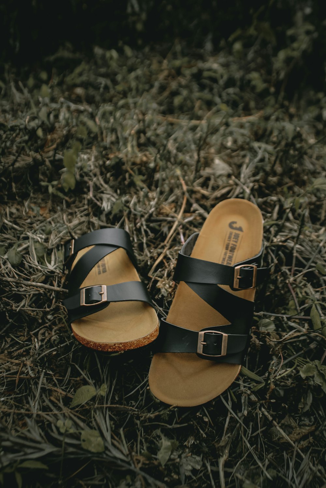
Judging by the image, how wide do you think the toe strap seen at 203,342 is?

3.2 cm

Would you mind estimating how wide the metal buckle seen at 203,343 is?

3.1 cm

How broad is the tan cork footbed seen at 200,314?

9.3 cm

